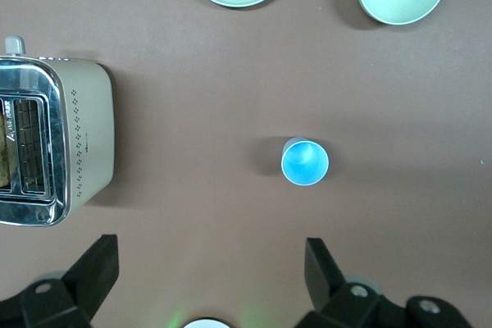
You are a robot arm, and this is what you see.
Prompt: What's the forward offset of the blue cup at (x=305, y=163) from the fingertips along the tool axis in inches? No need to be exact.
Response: 17 inches

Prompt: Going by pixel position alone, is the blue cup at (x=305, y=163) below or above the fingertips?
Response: Above

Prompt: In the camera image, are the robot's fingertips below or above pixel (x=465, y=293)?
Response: Above

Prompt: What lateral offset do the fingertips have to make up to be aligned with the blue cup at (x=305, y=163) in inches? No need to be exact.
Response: Right: 6 inches

